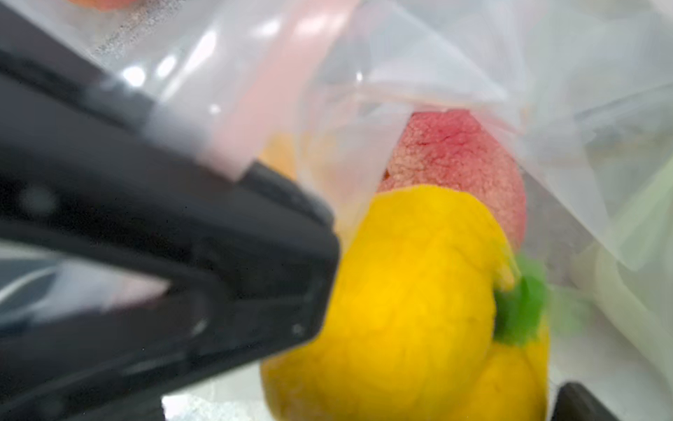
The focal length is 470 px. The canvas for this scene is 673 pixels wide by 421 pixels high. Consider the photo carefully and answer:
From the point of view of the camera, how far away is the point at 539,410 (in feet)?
0.31

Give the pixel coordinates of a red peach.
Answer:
(452, 164)

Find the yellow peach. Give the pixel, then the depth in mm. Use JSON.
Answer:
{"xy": [404, 346], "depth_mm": 83}

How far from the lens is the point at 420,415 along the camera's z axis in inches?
3.32

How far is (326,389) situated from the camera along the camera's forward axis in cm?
8.6

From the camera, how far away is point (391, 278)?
0.09 meters

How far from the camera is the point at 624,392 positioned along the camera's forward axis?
0.23 m

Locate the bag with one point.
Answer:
(627, 69)

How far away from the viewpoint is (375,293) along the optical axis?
85 mm

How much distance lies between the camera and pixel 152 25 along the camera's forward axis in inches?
12.39

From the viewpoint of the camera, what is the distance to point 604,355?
233 mm
